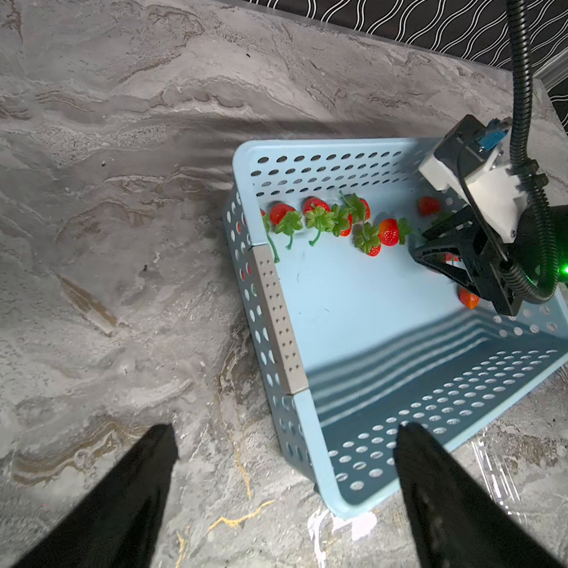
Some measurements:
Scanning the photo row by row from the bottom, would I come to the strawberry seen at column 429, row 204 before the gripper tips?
no
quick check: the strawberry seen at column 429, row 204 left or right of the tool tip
right
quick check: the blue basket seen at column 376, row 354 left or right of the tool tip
right
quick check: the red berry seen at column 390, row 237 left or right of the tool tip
right
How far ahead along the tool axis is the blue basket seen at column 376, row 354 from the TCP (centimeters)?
17.5 cm
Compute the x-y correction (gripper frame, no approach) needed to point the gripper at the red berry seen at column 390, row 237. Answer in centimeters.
right: 10.5 cm, down: 4.9 cm
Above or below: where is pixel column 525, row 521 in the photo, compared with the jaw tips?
below
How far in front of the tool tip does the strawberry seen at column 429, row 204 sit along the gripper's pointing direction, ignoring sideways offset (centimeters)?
31.1 cm
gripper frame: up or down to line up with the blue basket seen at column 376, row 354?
down
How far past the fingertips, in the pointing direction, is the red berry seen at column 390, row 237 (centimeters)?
25.4 cm
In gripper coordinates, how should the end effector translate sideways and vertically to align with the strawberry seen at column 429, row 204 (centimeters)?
right: 16.4 cm, down: 3.4 cm
